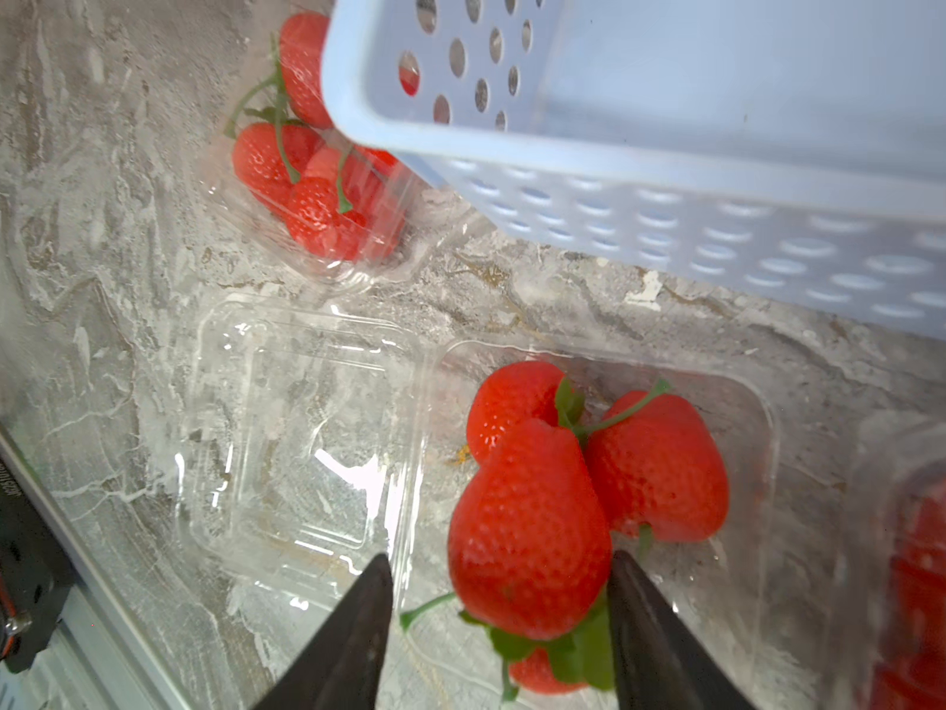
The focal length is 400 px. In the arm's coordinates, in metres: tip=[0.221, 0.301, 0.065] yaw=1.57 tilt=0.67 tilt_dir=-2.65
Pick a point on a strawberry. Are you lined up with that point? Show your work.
Strawberry: at (527, 528)
Going straight down, the gripper lands at: (506, 577)
Offset right in the image: about 0.007 m
Offset up in the image: about 0.013 m
Image right, in the arm's axes = (cos(yaw), sin(yaw)) = (cos(1.57), sin(1.57)) = (0.001, 1.000)
Image up, in the arm's axes = (-sin(yaw), cos(yaw)) = (-1.000, 0.001)
Move = offset right * image right + offset up * image up = 0.007 * (0.001, 1.000) + 0.013 * (-1.000, 0.001) = (-0.013, 0.007) m
Target = tip + move = (0.221, 0.301) + (-0.013, 0.007) = (0.208, 0.308) m
Distance to move = sqrt((-0.013)^2 + 0.007^2) = 0.015 m
Lined up (within 0.02 m)? 0.015 < 0.02, so yes
